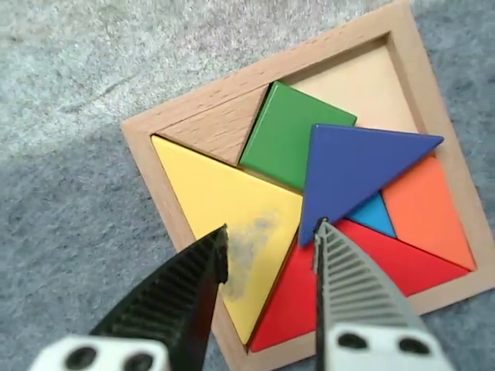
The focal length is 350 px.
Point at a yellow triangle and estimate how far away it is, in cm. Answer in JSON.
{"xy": [217, 193], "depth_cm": 14.1}
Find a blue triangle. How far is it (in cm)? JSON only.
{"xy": [353, 161], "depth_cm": 13.0}
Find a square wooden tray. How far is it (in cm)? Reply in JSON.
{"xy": [372, 59], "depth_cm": 14.0}
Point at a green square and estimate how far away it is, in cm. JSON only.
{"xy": [277, 147], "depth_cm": 13.8}
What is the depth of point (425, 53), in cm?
13.4
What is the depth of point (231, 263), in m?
0.144
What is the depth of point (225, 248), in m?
0.125
